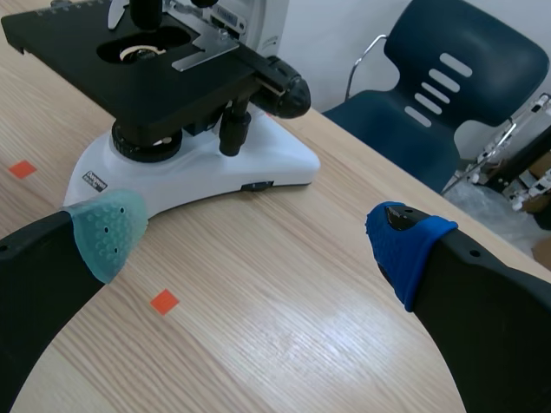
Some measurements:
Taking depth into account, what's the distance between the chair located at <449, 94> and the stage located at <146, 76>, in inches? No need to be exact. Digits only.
42
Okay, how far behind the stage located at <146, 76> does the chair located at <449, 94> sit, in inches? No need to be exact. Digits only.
32
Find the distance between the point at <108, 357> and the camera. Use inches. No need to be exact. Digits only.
11
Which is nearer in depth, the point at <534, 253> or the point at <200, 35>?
point at <200, 35>
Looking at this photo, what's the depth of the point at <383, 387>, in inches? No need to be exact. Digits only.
13
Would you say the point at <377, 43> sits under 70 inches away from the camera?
yes
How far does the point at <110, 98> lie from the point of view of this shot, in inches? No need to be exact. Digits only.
8
